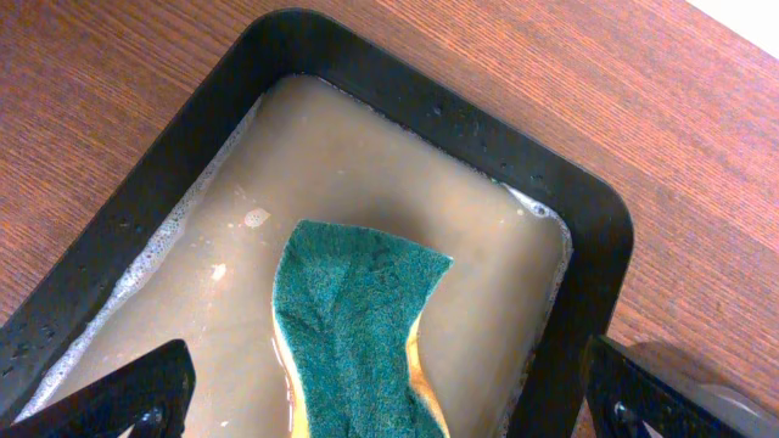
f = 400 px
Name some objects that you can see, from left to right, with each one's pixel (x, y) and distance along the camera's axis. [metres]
- black plastic tray: [279, 44], 0.181 m
- green cloth: [347, 301], 0.153 m

